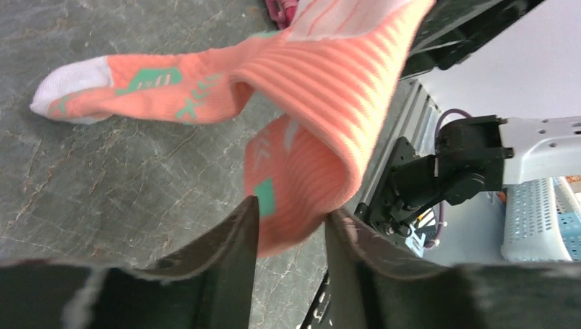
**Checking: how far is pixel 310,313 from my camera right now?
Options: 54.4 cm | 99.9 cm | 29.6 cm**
29.6 cm

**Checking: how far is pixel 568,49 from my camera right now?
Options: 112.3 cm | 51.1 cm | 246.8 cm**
51.1 cm

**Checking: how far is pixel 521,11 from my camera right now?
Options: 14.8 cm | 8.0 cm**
14.8 cm

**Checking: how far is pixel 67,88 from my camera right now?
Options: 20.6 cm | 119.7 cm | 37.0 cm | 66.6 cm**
20.6 cm

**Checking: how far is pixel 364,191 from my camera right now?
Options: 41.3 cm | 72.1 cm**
41.3 cm

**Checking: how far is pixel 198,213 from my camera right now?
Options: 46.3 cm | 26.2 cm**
26.2 cm

